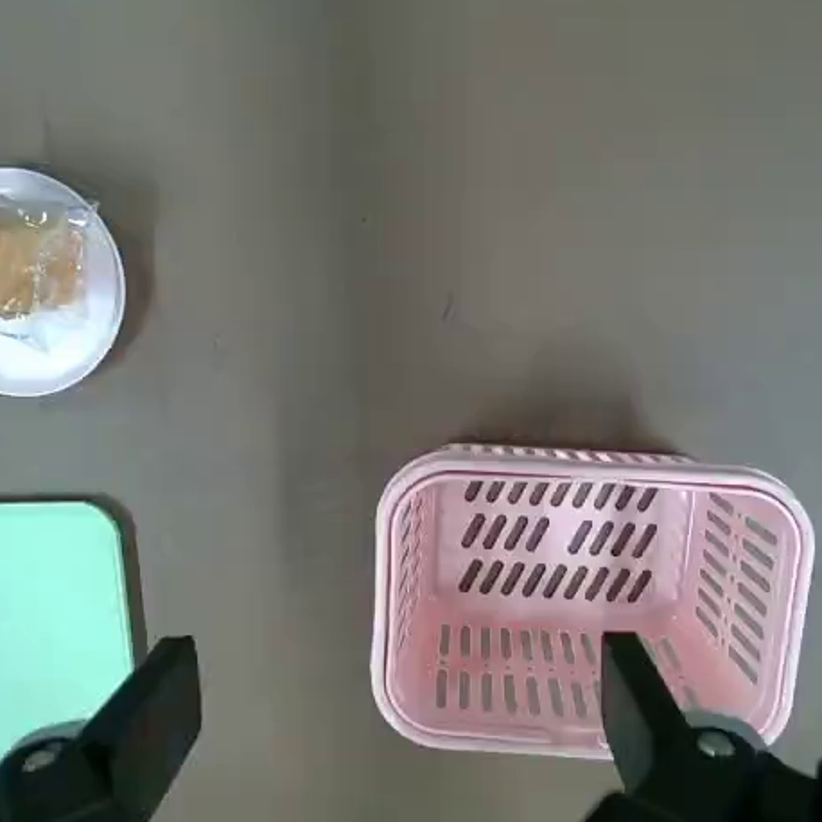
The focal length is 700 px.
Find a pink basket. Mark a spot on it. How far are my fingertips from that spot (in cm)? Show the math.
Where the fingertips would meet: pixel (405, 638), depth ≈ 15.6 cm
Pink basket: pixel (519, 553), depth ≈ 59.8 cm
Forward = object depth - fingertip depth = 59.8 - 15.6 = 44.2 cm
Right of the fingertips ≈ 7.4 cm
Down from the fingertips ≈ 8.2 cm
Total distance = sqrt(forward^2 + right^2 + down^2) = sqrt(44.2^2 + 7.4^2 + 8.2^2) = 45.6 cm
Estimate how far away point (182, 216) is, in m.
0.567
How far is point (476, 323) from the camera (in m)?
0.570
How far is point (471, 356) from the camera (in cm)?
57.4
